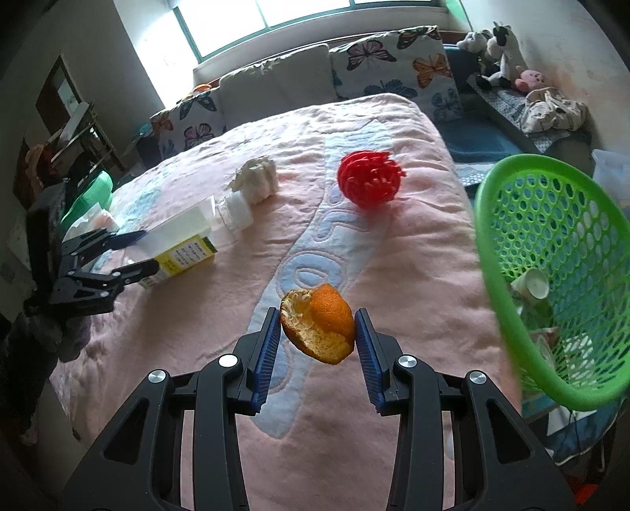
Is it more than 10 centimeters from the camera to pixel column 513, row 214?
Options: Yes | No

Yes

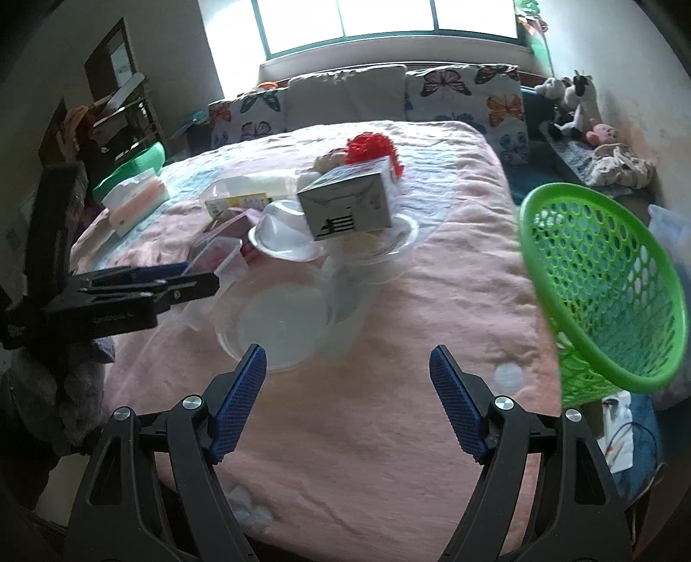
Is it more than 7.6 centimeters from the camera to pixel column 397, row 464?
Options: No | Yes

Yes

